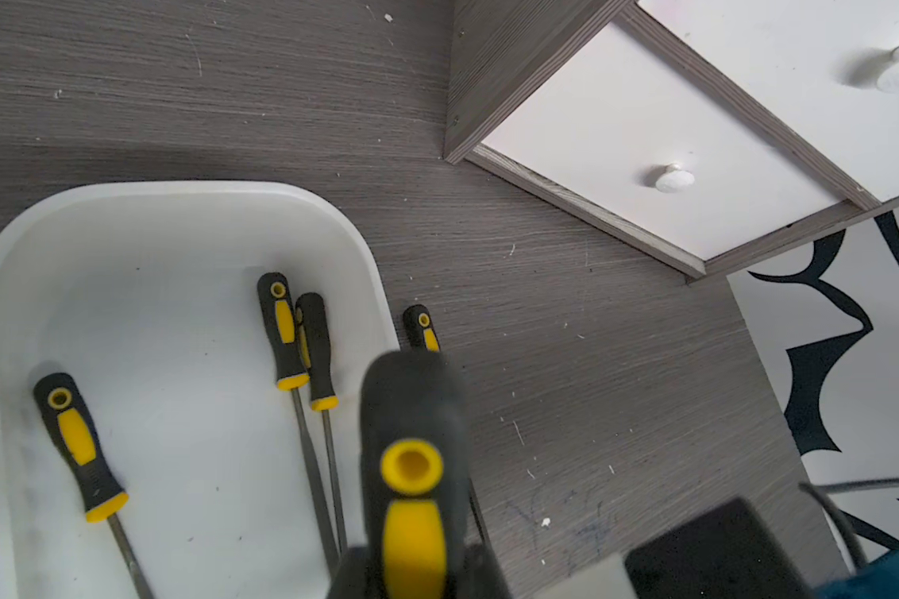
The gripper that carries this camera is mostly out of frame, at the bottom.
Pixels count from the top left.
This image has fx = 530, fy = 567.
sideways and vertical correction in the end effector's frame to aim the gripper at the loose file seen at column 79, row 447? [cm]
13.7 centimeters to the left and 7.2 centimeters down
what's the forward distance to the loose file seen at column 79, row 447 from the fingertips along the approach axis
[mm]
106 millimeters
